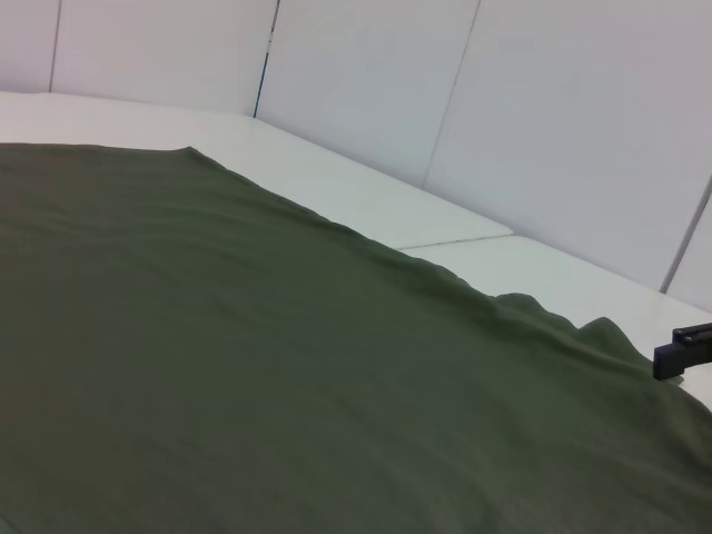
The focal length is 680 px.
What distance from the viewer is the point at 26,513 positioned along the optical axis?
0.250m

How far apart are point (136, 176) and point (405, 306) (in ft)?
1.033

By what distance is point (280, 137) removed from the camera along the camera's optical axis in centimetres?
112.1

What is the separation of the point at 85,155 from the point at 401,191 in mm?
450

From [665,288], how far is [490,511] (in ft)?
2.040

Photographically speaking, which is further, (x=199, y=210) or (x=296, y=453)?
(x=199, y=210)

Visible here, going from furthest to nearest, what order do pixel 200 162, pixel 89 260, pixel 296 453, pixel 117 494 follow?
pixel 200 162 → pixel 89 260 → pixel 296 453 → pixel 117 494

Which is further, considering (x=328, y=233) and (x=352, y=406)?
(x=328, y=233)

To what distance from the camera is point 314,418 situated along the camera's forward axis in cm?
36.1

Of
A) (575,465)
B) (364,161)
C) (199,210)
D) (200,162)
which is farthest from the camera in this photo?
(364,161)

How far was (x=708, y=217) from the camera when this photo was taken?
0.813 metres

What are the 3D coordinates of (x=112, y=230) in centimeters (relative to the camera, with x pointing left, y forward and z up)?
(18.3, 53.1, 3.2)

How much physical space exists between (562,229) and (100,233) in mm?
625

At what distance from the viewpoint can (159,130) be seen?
91.6cm

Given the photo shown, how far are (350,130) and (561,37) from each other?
0.360 m

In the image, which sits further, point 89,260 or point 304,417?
point 89,260

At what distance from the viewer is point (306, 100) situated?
1.166 metres

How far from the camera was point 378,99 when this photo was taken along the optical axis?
3.541 ft

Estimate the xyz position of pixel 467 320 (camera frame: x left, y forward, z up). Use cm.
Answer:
(-9.8, 55.6, -4.1)

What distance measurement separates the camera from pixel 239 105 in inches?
47.46

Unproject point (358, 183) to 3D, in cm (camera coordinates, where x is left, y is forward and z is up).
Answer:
(-1.5, 96.3, 12.6)

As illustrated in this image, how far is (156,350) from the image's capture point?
1.262 ft

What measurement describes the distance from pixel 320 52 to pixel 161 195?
585mm
